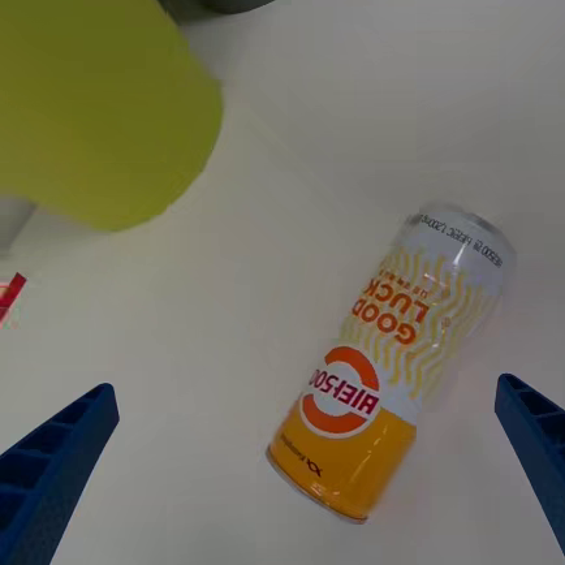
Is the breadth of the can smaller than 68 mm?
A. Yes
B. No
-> A
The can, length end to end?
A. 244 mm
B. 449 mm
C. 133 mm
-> C
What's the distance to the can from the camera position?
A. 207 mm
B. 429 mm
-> A
